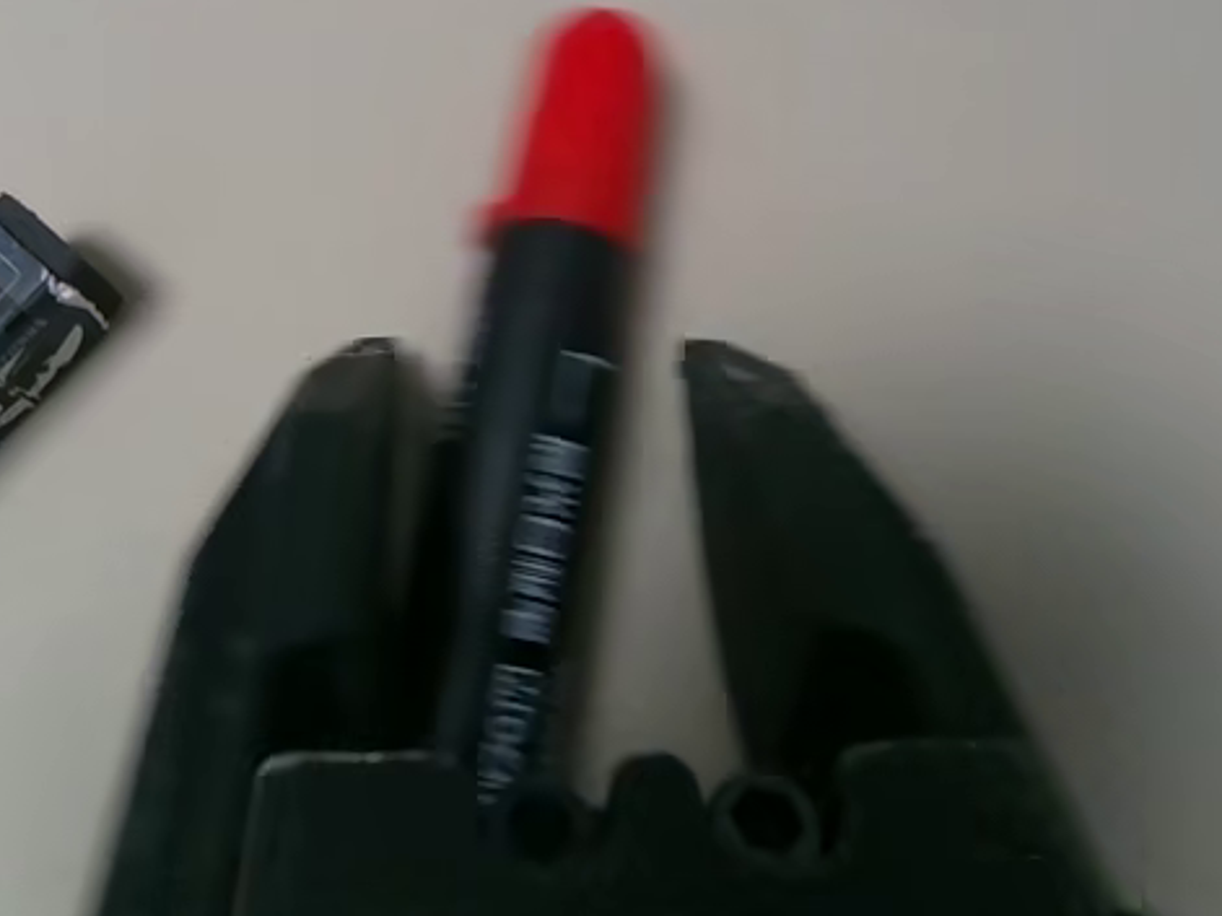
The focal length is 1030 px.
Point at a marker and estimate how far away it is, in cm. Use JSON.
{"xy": [538, 395], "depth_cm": 10.7}
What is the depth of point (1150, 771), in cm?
10.3
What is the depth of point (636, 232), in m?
0.123
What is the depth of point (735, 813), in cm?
6.1
